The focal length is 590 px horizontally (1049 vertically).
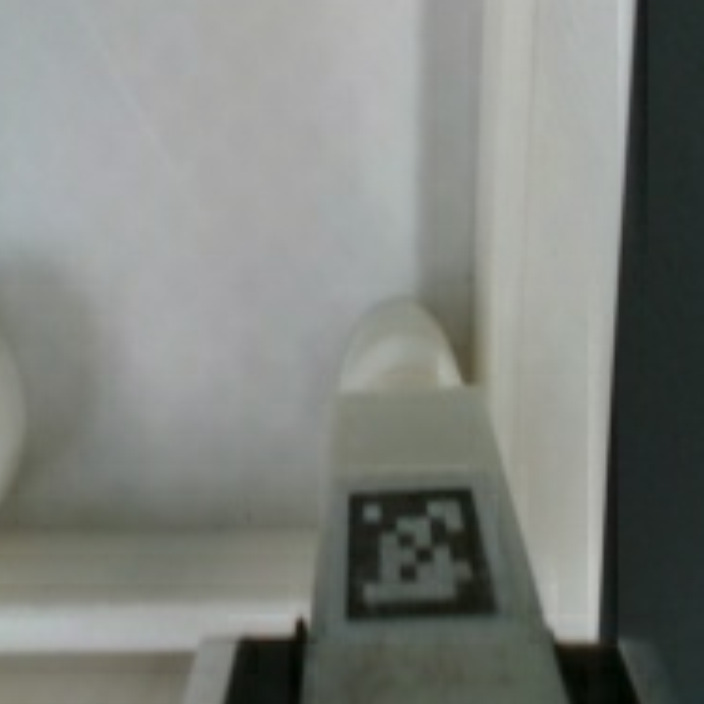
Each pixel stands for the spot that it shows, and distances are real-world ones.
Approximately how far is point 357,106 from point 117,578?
85mm

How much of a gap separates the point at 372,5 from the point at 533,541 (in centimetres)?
8.1

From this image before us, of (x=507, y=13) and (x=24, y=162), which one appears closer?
(x=507, y=13)

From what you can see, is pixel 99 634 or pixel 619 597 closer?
pixel 99 634

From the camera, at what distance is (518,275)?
0.12 meters

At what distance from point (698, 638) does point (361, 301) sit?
0.11 meters

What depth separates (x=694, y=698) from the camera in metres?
0.17

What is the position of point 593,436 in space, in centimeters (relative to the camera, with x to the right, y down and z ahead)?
(5.3, 1.0, 12.8)

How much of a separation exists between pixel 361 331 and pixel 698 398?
92mm

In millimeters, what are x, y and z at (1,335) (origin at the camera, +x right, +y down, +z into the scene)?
(-86, -2, 151)

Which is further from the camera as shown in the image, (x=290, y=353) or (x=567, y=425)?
(x=290, y=353)

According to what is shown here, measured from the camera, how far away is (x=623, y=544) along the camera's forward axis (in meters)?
0.16

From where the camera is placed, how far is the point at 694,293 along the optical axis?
0.15m

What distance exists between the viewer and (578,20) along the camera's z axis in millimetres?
118

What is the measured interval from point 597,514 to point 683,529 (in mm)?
48

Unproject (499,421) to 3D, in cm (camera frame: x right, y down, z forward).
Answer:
(3.2, 0.9, 12.8)

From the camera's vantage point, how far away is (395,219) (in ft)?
0.49

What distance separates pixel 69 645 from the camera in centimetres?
13.4

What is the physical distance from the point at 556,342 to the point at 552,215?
15 mm

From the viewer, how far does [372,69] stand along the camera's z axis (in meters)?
0.14

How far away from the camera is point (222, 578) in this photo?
0.461 feet
